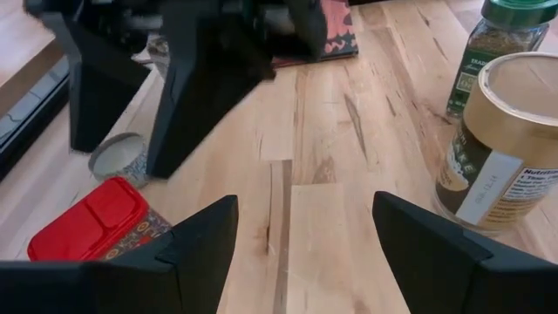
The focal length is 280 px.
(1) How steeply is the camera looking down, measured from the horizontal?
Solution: 48°.
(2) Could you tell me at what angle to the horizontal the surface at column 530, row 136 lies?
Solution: 89°.
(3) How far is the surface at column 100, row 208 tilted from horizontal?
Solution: 0°.
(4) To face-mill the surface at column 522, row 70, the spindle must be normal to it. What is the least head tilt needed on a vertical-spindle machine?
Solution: 12°.
